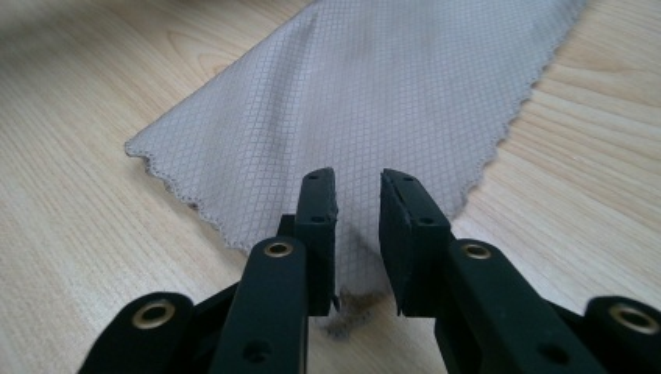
The 3D distance between the spot at pixel column 585, row 147 and the cloth at column 374, row 94 comes to 91 mm.
Out of the spot at pixel column 568, row 204 and the cloth at column 374, row 94, the one further from the camera is the cloth at column 374, row 94.
Judging by eye, the spot at pixel column 451, row 181 is 133 mm from the camera.
In camera coordinates, the spot at pixel column 473, row 130 has a depth of 145 mm.
In this image, the depth of the spot at pixel column 585, row 147 is roughly 139 mm.
